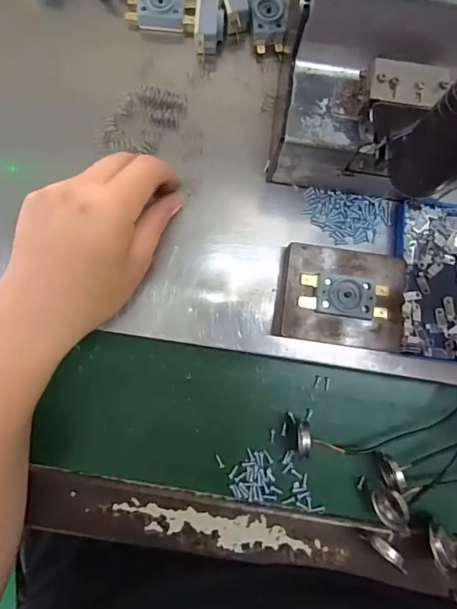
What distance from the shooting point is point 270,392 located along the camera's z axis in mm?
348

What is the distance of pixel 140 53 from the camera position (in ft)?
1.14

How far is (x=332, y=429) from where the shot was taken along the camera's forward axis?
34.8 cm

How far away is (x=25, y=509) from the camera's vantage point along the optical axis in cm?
32.0

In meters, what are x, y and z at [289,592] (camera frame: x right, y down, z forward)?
(0.041, 0.191, 0.339)

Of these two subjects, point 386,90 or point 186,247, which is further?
point 186,247

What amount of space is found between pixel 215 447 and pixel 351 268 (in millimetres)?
163

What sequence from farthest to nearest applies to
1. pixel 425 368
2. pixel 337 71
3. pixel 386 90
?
pixel 425 368, pixel 337 71, pixel 386 90

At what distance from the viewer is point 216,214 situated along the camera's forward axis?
0.34 m

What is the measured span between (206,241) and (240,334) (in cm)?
7.4

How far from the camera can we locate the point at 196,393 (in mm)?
349

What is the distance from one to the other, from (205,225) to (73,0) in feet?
0.77

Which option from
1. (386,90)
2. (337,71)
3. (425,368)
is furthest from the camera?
(425,368)

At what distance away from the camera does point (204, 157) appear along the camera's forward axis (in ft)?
1.11

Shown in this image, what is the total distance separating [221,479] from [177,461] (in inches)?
1.33

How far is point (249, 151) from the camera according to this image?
33.7cm

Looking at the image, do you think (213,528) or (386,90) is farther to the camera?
(213,528)

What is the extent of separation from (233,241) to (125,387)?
13.6cm

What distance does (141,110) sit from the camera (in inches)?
13.00

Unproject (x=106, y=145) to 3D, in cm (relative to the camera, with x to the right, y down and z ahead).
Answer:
(-9.3, -12.1, 32.3)

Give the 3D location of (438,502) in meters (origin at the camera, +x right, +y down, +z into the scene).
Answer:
(0.149, 0.137, 0.346)

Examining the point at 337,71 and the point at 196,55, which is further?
the point at 196,55

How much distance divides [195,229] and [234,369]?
110mm
